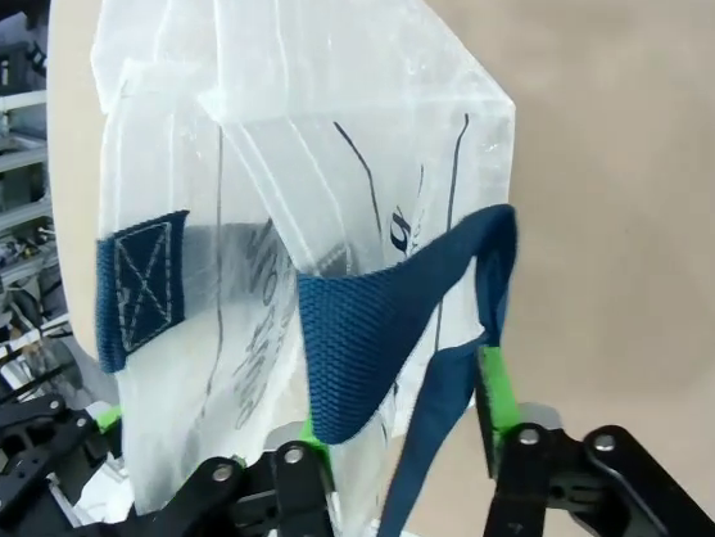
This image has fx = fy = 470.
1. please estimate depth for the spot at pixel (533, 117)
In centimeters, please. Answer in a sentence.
The distance from the camera to the spot at pixel (533, 117) is 28.9 cm.
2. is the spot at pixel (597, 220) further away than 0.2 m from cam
yes
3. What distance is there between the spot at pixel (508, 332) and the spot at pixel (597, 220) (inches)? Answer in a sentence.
The real-world distance between the spot at pixel (508, 332) and the spot at pixel (597, 220) is approximately 4.4 in.
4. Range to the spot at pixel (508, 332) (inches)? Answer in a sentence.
The camera sees the spot at pixel (508, 332) at a depth of 13.6 in.
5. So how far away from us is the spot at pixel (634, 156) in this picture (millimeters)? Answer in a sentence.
Looking through the camera, the spot at pixel (634, 156) is about 265 mm away.
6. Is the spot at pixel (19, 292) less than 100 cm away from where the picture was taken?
no
